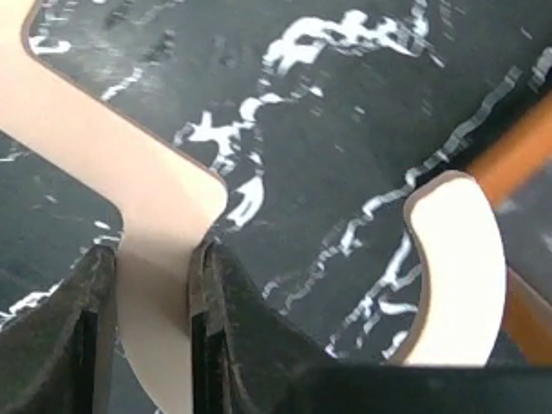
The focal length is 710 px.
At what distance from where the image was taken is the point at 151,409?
377 millimetres

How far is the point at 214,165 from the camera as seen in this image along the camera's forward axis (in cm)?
30.6

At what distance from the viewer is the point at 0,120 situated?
0.130m

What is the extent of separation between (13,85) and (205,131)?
0.169 m

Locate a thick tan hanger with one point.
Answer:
(8, 8)

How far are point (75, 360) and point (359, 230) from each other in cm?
26.8

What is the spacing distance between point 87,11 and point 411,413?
0.251 metres

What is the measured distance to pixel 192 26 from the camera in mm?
270

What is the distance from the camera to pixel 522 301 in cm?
36.9

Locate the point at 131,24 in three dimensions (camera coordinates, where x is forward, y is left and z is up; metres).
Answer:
(0.264, 0.055, 0.070)

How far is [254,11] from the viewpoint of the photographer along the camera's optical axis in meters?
0.273

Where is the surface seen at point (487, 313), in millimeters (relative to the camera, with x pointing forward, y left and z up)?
(151, -42, -21)

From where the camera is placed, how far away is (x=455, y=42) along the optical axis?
11.85 inches

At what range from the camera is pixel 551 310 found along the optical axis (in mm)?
394

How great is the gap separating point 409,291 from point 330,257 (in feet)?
0.169

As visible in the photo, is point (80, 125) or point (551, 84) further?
point (551, 84)

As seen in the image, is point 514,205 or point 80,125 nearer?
point 80,125

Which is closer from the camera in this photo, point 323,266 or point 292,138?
point 292,138
